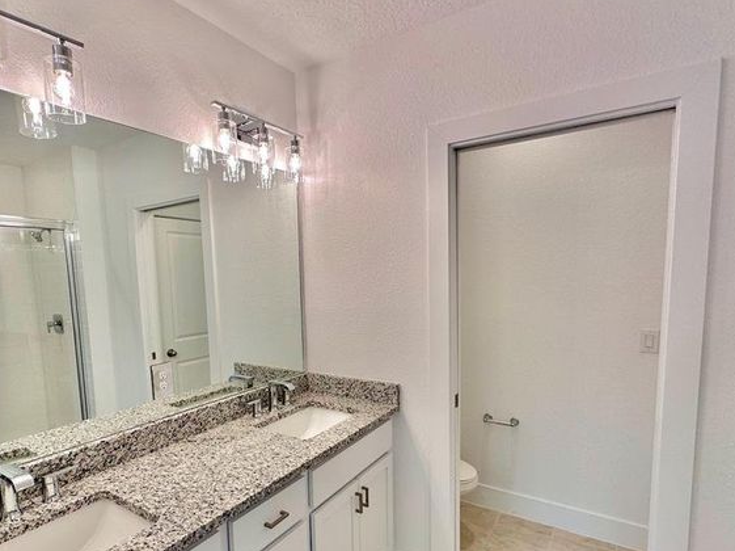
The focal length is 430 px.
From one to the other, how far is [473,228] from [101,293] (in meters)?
2.01

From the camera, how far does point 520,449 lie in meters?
2.55

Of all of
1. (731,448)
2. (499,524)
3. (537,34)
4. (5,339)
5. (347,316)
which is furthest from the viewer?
(499,524)

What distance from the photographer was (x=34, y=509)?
39.9 inches

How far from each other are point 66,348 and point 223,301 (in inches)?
28.3

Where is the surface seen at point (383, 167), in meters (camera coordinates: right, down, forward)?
(0.05, -0.46, 1.97)

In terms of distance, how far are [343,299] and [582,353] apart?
132 cm

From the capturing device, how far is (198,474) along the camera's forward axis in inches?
48.8

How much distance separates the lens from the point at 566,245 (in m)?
2.42

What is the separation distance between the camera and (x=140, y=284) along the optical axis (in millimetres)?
1535

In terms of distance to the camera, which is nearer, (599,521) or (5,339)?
(5,339)

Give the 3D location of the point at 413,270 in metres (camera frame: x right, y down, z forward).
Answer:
(0.19, -0.01, 1.91)

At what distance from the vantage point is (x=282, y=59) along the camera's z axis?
2.07m

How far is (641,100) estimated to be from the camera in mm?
1533

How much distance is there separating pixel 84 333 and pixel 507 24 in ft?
6.02

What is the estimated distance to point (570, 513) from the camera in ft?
7.93

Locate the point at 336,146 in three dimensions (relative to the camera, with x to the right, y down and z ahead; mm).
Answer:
(-162, -589, 2087)

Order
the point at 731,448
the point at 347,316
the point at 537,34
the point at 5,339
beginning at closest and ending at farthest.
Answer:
the point at 5,339 → the point at 731,448 → the point at 537,34 → the point at 347,316

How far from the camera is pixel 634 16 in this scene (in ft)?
5.10

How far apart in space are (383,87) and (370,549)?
1980 mm

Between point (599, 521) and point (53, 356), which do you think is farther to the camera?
point (599, 521)

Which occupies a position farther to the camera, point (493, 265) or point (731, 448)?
point (493, 265)

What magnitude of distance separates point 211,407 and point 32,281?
31.3 inches
